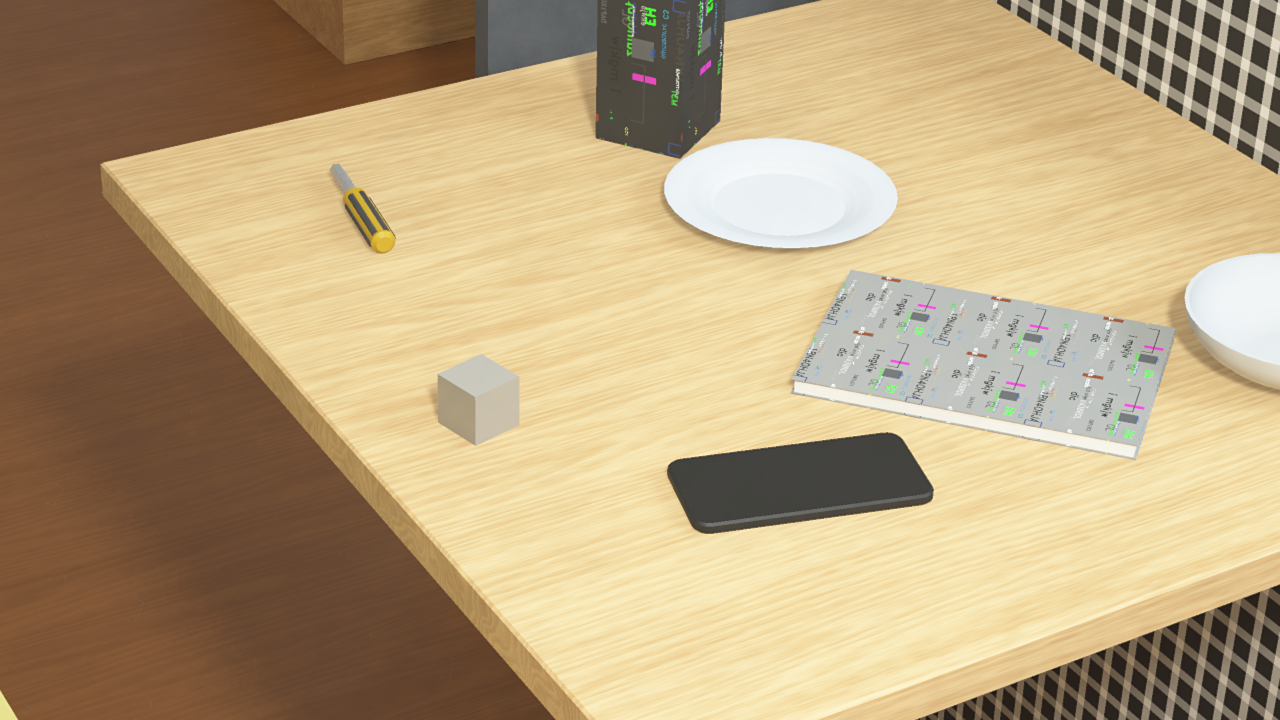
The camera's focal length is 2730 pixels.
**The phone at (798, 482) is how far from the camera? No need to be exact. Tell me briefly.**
The phone at (798, 482) is at a depth of 165cm.

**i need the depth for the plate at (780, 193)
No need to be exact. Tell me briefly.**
In camera coordinates, the plate at (780, 193) has a depth of 198cm.

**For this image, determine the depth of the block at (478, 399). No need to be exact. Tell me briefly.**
The estimated depth of the block at (478, 399) from the camera is 168cm.

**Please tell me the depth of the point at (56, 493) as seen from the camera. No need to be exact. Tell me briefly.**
Seen from the camera, the point at (56, 493) lies at a depth of 327cm.

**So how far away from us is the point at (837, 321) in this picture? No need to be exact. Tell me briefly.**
Looking through the camera, the point at (837, 321) is about 181cm away.

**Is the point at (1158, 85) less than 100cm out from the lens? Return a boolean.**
False

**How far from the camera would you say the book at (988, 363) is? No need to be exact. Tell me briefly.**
The camera sees the book at (988, 363) at a depth of 177cm.

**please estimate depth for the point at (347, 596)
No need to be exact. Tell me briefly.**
From the lens, the point at (347, 596) is about 311cm away.

